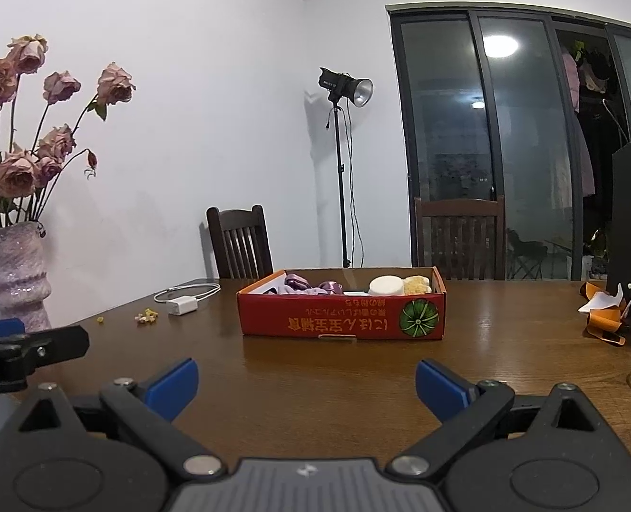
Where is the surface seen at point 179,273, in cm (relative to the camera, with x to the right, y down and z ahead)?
(-43.4, 5.3, 107.8)

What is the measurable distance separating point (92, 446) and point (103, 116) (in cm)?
69.2

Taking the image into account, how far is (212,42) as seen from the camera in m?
1.195

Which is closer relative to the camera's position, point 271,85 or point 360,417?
point 360,417

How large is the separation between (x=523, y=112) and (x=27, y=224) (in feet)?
8.272

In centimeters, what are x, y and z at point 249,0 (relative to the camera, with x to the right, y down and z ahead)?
(-32.6, -132.2, 145.1)

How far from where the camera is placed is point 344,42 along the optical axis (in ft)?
6.885

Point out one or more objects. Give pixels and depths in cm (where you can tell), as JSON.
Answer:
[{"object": "yellow sponge", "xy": [418, 285]}, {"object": "red cardboard box", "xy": [331, 321], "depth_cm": 52.7}, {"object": "white round sponge", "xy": [386, 286], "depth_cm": 60.7}]

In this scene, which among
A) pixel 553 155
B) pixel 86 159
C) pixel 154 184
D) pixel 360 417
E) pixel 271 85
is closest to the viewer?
pixel 360 417

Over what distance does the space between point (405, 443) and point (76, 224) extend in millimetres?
816

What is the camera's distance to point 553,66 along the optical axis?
174.8cm

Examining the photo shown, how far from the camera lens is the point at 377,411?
1.068 feet

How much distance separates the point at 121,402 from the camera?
0.247ft

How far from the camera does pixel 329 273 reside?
2.477ft

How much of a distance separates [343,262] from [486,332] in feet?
5.336

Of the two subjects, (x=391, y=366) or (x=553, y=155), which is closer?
(x=391, y=366)

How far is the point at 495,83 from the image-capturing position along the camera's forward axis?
1.925 meters

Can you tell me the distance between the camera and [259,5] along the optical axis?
5.069 feet
